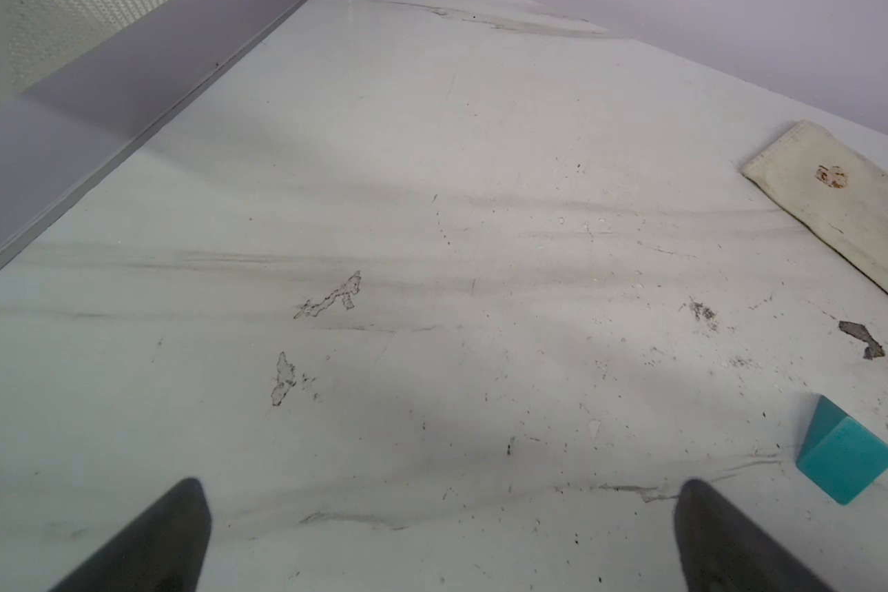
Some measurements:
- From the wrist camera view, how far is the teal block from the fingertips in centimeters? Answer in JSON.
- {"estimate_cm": 29.2}
